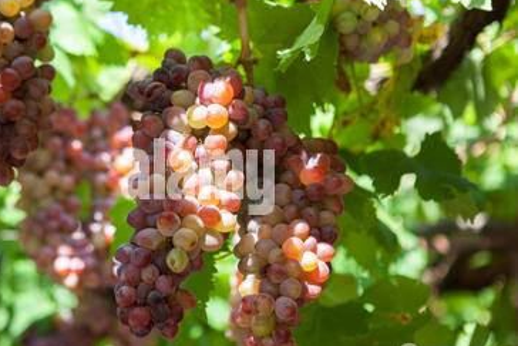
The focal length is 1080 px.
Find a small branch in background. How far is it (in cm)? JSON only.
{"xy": [458, 43], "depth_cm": 123.3}
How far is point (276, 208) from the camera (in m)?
0.899
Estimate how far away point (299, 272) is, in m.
0.868
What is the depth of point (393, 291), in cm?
118.3
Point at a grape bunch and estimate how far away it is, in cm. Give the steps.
Location: (204, 180)
Edge pixels: (141, 333), (224, 69)
Apparent size = √((224 - 141)² + (333 - 69)²) = 277 px
Real size ≈ 22.7 cm
Distance from the camera = focal length · real size / apparent size = 1080 · 22.7 / 277 = 88.5 cm
